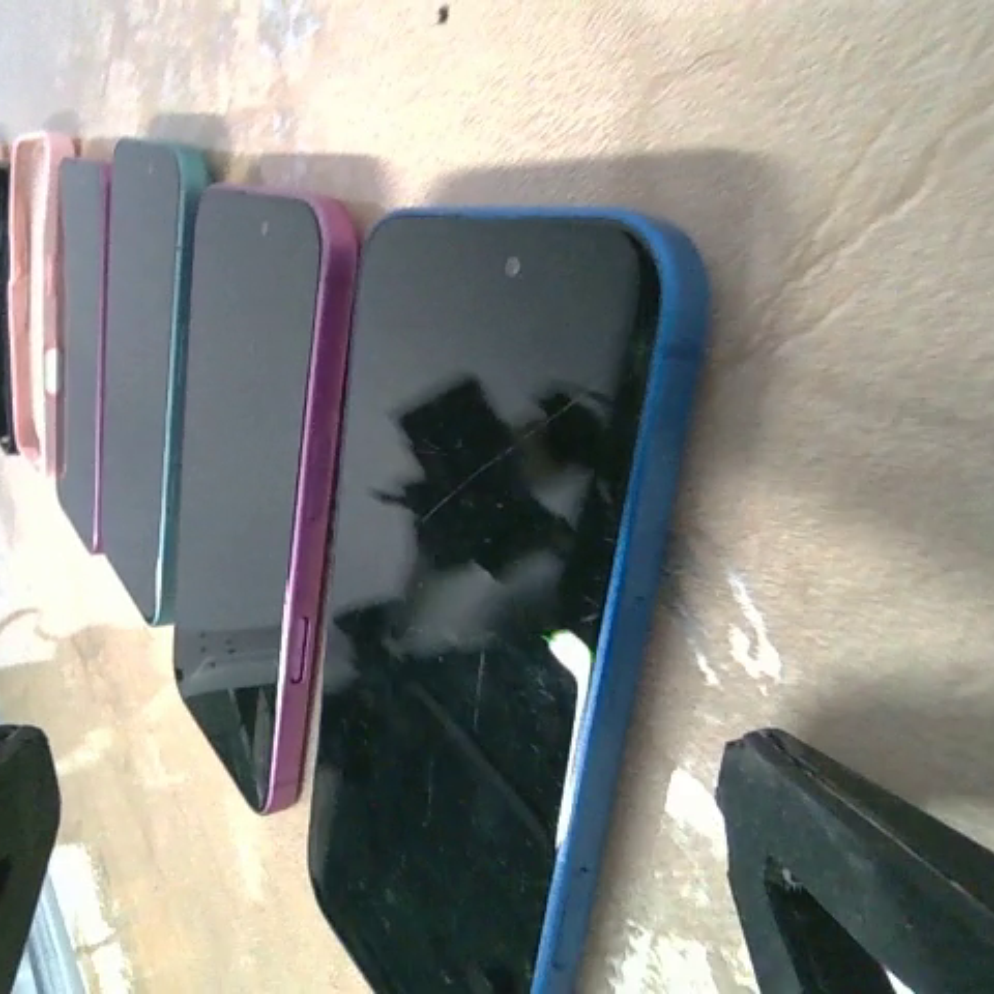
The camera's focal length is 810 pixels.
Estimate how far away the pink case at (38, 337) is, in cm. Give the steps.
Physical size ≈ 15.5 cm
Opposite edges: (35, 464), (43, 133)
Size in the image = √((43 - 35)² + (464 - 133)²) = 331 px
Distance from the camera = focal length × physical size / size in the image = 810 × 15.5 / 331 = 37.9 cm
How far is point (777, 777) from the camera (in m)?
0.084
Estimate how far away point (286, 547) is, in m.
0.174
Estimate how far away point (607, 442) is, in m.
0.100
